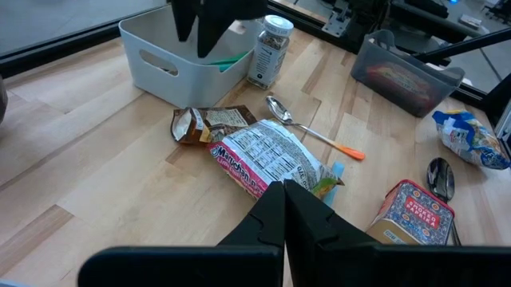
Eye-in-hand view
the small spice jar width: 46 millimetres.
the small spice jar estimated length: 111 millimetres.
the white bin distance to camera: 317 millimetres.
